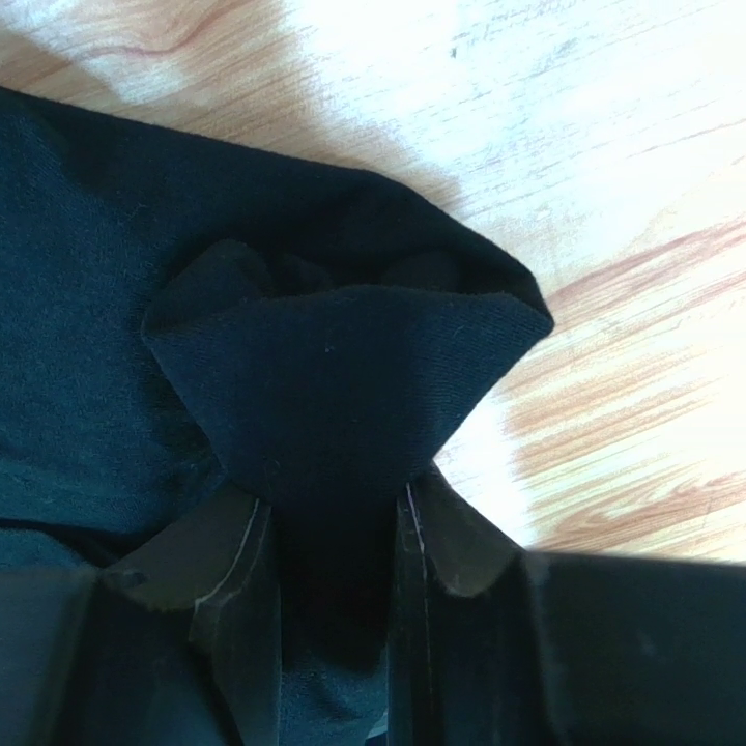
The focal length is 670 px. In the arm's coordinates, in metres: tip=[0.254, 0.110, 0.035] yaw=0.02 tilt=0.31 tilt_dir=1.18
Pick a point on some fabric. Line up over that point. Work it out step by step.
Fabric: at (49, 312)
Where the gripper would land: (330, 447)
Gap right in the picture: about -0.057 m
Gap up in the picture: about 0.030 m
Picture right, in the arm's axes = (cos(yaw), sin(yaw)) = (cos(0.02), sin(0.02)) = (1.000, 0.020)
Picture up, in the arm's axes = (-sin(yaw), cos(yaw)) = (-0.020, 1.000)
Move = gap right * picture right + gap up * picture up = -0.057 * (1.000, 0.020) + 0.030 * (-0.020, 1.000) = (-0.058, 0.029) m
Target = tip + move = (0.254, 0.110) + (-0.058, 0.029) = (0.196, 0.139) m
Distance to move = sqrt((-0.058)^2 + 0.029^2) = 0.065 m
Lined up already (within 0.02 m)? 0.065 >= 0.02, so no
